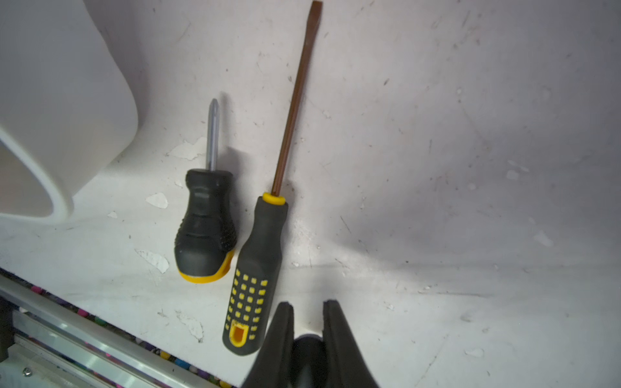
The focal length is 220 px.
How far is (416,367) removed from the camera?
0.453 ft

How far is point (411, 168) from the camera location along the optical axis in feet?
0.382

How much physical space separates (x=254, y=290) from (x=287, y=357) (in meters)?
0.061

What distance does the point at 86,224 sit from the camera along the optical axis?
0.175m

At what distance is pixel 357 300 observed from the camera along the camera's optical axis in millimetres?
137

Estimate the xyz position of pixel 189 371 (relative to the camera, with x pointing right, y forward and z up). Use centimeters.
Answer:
(-10.4, 19.2, -14.8)

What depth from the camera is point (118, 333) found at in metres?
0.204

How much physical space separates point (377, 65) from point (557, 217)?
0.373 ft

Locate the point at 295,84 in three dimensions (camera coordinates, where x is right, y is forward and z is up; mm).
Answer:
(-6, 116, 53)

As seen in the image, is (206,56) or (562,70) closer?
(562,70)

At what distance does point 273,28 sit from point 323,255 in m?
0.124

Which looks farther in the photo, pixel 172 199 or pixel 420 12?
pixel 172 199

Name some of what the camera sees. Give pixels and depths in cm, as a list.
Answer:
- long screwdriver (255, 279): 12.0 cm
- stubby screwdriver (204, 228): 12.0 cm

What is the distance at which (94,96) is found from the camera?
100mm

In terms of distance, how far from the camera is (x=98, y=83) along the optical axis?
0.102 meters

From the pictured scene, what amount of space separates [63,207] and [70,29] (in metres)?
0.072

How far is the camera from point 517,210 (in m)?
0.110
